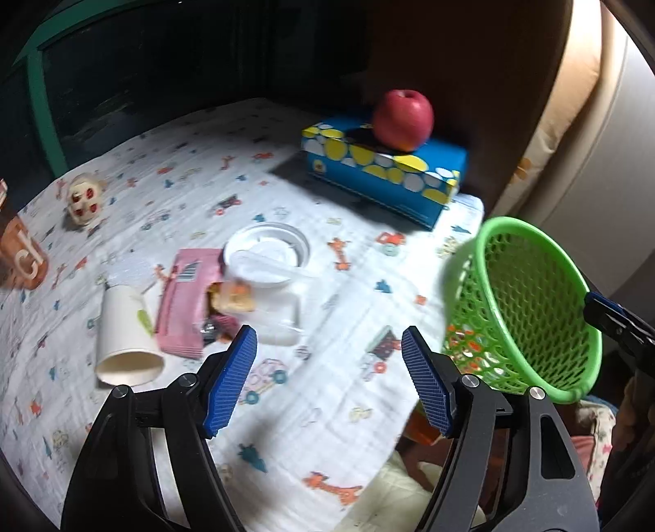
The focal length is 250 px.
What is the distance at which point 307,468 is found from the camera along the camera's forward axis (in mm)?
154

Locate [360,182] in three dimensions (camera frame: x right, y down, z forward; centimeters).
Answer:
(4.4, -11.5, 34.2)

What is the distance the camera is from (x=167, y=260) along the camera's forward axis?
0.269 metres

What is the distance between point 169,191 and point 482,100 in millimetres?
532

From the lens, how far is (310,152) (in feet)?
1.129

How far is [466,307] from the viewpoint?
0.835ft

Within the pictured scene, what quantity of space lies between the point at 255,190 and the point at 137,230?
0.642 feet

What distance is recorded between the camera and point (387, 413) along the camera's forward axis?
18.8cm

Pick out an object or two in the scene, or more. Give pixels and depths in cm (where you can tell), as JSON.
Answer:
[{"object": "clear plastic container", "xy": [270, 303]}, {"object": "white lid", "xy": [266, 250], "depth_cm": 28.6}, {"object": "white paper cup", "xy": [123, 332], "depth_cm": 14.8}, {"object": "pink wrapper", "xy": [184, 303], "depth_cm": 21.8}, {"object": "red apple", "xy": [403, 115], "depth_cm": 25.3}, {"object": "blue tissue box", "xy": [381, 168], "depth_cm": 30.0}]

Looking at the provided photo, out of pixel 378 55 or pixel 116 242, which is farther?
pixel 378 55

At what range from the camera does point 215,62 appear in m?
0.495

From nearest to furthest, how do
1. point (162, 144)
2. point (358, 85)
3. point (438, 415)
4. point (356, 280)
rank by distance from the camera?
point (438, 415), point (356, 280), point (162, 144), point (358, 85)

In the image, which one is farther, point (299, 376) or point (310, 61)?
point (310, 61)

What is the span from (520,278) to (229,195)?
503mm

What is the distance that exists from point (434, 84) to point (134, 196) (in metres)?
0.549

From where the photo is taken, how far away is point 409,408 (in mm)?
191

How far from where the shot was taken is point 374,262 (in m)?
0.290

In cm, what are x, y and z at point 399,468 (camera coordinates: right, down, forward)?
(9.9, 28.9, 26.0)
